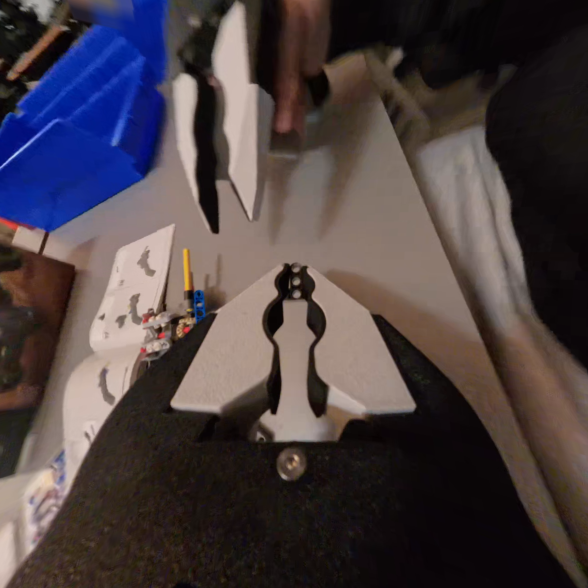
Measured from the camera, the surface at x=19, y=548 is 23.6 cm away.
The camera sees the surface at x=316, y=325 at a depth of 10.2 cm.
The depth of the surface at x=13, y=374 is 27.8 cm.
